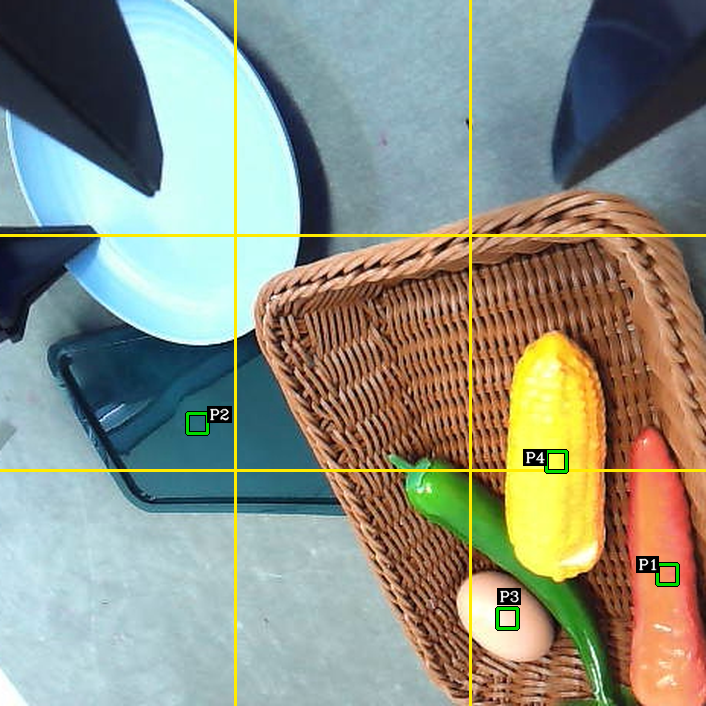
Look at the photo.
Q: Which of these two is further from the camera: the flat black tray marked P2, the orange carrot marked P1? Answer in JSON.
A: {"answer": "flat black tray"}
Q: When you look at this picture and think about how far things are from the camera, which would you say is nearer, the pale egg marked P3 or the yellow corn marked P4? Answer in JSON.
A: {"answer": "yellow corn"}
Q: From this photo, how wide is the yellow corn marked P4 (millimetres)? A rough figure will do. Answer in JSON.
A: {"answer_mm": 43}
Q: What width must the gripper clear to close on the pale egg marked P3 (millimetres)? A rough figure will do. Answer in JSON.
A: {"answer_mm": 42}
